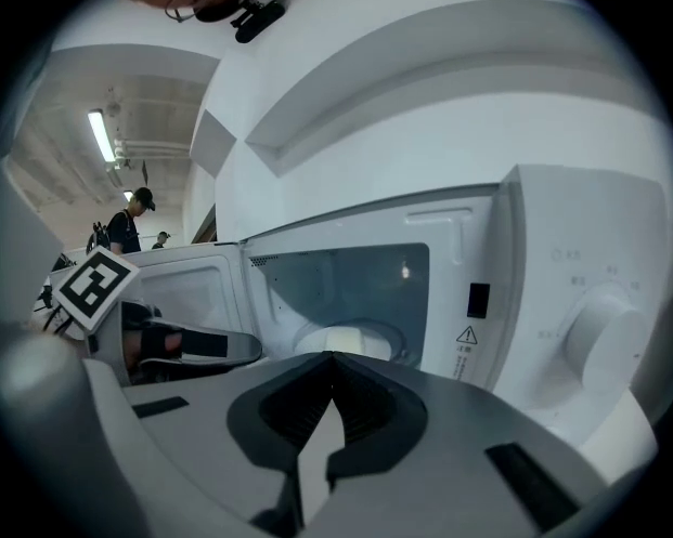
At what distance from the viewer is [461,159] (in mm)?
260

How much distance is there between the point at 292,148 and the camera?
573 millimetres

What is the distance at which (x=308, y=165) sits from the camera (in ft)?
1.74

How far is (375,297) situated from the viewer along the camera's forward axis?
0.39m

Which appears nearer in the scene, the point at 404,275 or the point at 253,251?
the point at 253,251

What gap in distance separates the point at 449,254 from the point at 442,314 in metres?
0.04

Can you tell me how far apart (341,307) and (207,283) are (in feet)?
1.07

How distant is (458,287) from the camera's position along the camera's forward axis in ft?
0.28

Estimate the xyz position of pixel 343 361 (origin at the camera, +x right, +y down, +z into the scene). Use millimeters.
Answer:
(4, 56, 92)

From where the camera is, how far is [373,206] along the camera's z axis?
0.369 feet

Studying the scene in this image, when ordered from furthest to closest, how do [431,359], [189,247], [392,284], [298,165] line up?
[298,165], [392,284], [189,247], [431,359]

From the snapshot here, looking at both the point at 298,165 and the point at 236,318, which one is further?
the point at 298,165

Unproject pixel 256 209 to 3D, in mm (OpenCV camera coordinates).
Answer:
(-319, -238, 595)

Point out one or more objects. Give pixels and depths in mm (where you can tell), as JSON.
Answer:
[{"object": "round white plate", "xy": [345, 341], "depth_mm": 225}, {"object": "open door", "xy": [177, 279]}, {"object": "round white dial", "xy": [598, 324]}]

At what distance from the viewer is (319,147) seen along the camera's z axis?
0.49 metres

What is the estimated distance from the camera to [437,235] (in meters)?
0.09

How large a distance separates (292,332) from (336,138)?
1.890 ft

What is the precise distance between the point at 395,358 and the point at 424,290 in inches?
6.21
